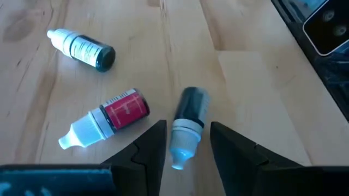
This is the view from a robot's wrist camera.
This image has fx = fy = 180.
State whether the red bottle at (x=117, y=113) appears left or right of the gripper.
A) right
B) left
B)
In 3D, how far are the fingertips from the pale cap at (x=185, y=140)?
1.2 cm.
